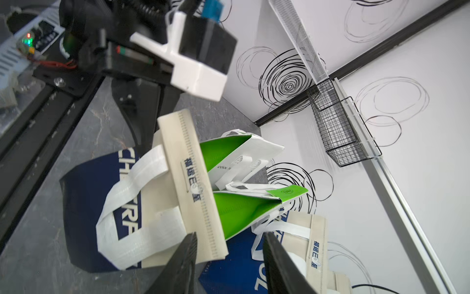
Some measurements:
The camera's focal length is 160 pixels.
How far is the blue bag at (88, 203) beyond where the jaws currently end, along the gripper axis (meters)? I'd say 0.076 m.
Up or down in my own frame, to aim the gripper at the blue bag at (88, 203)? It's down.
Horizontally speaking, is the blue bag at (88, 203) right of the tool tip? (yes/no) No
